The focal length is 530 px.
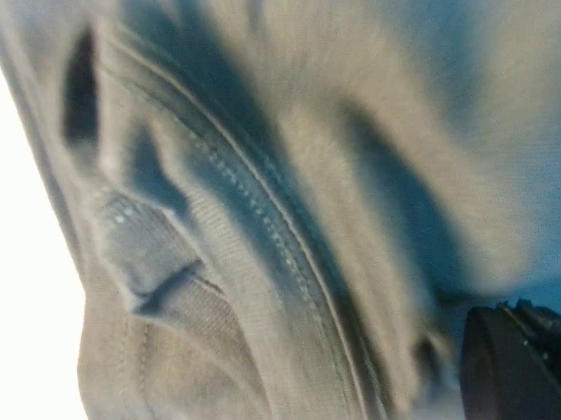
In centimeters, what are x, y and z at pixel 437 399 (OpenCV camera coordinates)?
(3.9, 4.8, 13.0)

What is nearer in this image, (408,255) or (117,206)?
(408,255)

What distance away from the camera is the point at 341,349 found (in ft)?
0.436

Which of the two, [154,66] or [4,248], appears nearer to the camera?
[154,66]

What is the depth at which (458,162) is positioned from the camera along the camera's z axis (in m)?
0.112

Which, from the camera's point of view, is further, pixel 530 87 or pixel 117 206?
pixel 117 206

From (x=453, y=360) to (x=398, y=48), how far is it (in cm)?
7.4

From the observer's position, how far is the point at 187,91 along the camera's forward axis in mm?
126

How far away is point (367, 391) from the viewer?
0.134 metres

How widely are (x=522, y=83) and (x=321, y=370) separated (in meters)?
0.083

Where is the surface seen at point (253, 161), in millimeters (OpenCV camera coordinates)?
(-6, -12, 127)

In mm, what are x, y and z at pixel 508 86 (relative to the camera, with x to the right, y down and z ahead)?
(46, -25, 105)

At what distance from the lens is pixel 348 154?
119 millimetres

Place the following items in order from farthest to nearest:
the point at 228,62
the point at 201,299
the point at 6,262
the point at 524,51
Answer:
the point at 6,262 > the point at 201,299 > the point at 228,62 > the point at 524,51

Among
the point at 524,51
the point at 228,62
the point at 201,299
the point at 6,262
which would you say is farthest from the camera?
the point at 6,262

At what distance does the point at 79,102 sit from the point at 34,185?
0.036 m

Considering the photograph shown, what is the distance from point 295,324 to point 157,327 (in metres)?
0.046

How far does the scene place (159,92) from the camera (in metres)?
0.127

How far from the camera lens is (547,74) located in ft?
0.336

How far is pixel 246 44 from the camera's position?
120mm

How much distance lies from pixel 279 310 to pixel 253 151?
4.1 cm

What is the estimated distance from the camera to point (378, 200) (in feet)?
0.392
